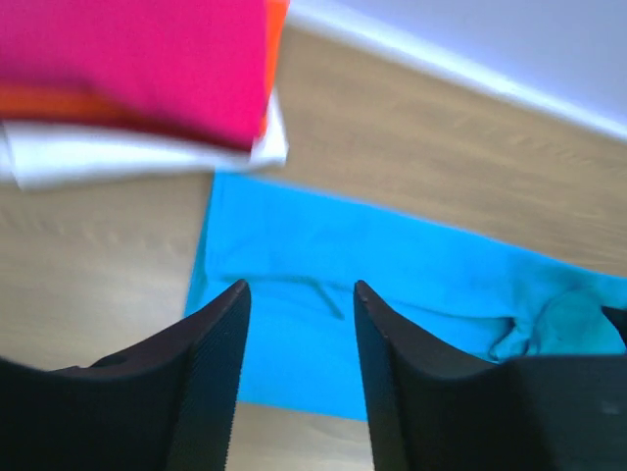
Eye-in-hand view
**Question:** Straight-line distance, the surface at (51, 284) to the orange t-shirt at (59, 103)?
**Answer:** 15.5 cm.

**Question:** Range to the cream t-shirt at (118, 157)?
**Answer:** 35.3 cm.

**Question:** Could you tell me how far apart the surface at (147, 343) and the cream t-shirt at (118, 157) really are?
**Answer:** 31.9 cm.

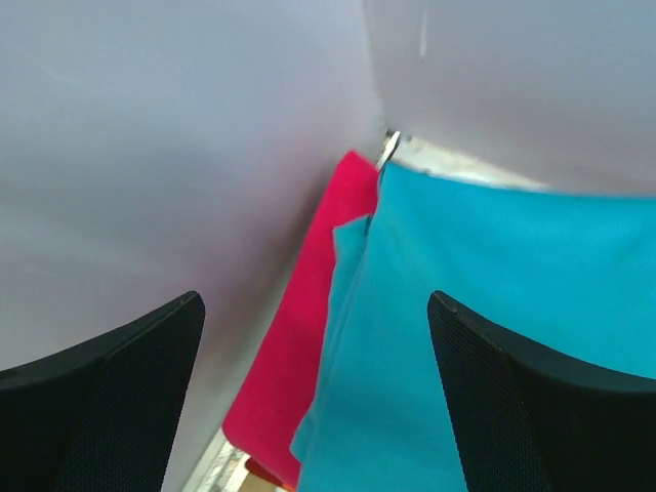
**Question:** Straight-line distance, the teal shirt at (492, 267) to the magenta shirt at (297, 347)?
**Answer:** 11.7 cm.

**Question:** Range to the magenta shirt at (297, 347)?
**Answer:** 22.5 cm.

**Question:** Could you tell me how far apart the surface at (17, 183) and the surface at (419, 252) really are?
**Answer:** 17.7 cm.

